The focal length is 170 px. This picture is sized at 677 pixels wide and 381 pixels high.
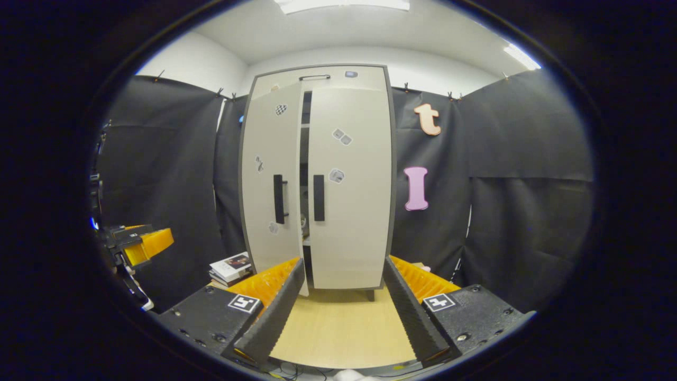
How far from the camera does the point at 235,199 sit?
39.77 inches

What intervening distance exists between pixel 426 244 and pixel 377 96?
106.7 cm

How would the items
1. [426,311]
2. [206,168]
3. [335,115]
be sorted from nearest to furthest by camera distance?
[426,311]
[335,115]
[206,168]

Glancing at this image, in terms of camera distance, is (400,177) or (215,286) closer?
(215,286)

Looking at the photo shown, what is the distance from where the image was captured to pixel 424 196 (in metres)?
1.015

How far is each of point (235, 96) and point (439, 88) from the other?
5.739ft

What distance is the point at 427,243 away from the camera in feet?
3.381

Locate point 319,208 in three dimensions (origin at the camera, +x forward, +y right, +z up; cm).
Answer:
(48.4, -6.0, -4.4)

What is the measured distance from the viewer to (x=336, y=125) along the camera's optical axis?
1.537ft

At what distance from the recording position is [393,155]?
1.615 ft

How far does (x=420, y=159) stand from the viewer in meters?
1.013

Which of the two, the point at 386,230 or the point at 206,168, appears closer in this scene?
the point at 386,230

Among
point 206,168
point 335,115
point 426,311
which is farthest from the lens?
point 206,168

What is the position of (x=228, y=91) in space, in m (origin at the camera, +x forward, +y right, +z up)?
(0.917, -0.935, 0.977)

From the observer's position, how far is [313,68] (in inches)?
18.96

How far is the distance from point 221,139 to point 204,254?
938 mm

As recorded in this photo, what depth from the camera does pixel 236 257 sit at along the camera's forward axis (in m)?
0.706

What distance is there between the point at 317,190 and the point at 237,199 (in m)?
0.841

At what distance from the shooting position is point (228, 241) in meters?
1.022

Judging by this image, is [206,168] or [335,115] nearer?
[335,115]

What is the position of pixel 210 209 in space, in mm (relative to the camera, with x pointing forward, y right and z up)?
(918, -906, -114)

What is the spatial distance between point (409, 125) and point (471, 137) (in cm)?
50.2

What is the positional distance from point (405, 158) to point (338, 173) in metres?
0.718
